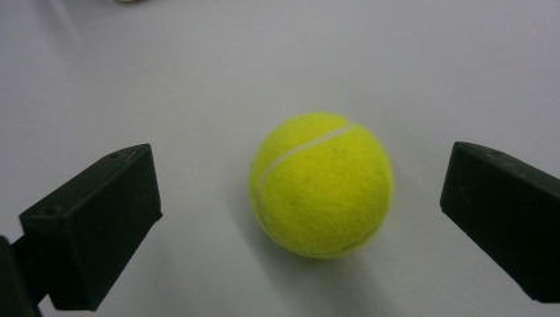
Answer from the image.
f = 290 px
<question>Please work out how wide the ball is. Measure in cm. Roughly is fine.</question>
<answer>6cm</answer>
